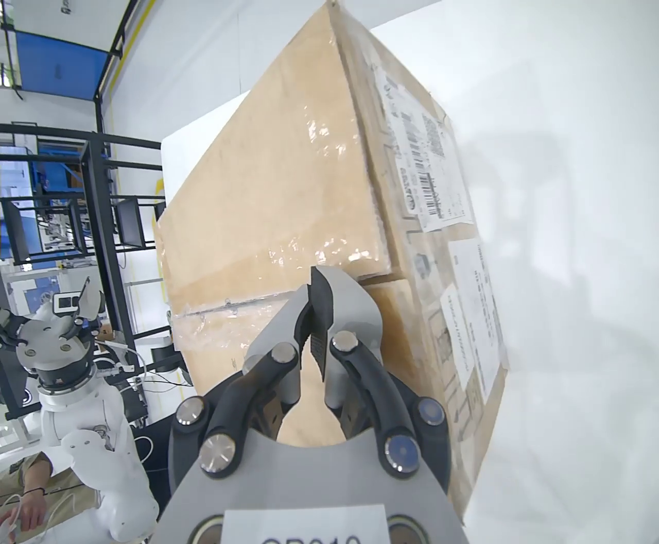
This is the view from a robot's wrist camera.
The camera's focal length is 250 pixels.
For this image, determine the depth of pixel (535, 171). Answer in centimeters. ~17.6 cm
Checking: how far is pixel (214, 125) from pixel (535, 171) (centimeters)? ~51.4 cm
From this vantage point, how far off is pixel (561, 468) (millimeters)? ~192 mm
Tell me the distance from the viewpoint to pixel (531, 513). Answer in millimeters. ~212 mm
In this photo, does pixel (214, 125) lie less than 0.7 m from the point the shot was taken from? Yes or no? yes
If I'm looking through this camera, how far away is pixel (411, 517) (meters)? ~0.051 m
